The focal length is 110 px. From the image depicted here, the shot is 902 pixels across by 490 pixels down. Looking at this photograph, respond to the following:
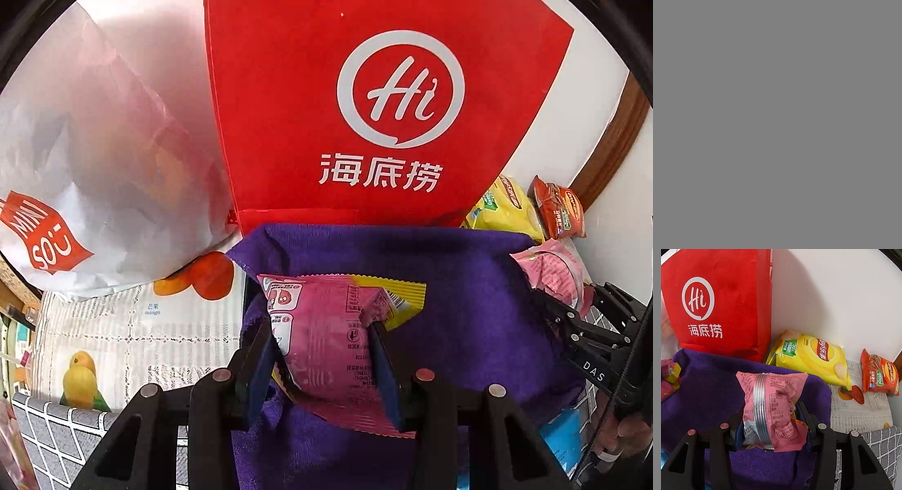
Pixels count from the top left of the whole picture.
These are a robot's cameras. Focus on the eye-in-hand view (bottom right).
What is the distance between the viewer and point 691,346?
0.659 feet

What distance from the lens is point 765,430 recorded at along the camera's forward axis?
7.2cm

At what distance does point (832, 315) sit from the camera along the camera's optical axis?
226mm

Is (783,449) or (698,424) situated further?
(698,424)

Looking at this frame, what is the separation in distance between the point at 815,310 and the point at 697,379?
296 mm

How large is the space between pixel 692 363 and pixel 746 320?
0.181 metres

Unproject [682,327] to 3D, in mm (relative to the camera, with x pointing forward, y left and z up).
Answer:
(166, 211, 95)

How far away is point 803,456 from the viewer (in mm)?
115

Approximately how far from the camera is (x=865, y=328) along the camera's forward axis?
0.742 ft

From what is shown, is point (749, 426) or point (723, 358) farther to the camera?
point (723, 358)

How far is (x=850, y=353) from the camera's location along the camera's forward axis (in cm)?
29.1

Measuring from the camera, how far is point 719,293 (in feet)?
0.382

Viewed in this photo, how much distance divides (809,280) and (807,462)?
305 mm

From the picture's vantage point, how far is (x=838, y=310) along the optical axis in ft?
0.697

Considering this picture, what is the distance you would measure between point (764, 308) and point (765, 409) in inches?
6.29

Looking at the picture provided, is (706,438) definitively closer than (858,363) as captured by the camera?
Yes

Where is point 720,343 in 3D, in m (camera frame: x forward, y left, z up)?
(0.183, 0.109, 0.049)
